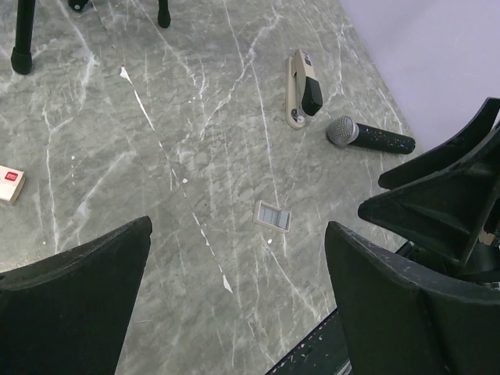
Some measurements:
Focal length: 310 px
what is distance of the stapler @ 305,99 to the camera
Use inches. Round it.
Around 20 inches
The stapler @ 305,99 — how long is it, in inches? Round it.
Around 5 inches
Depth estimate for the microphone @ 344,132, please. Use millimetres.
Around 527 millimetres
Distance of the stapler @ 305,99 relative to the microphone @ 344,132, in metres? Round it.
Around 0.09 metres
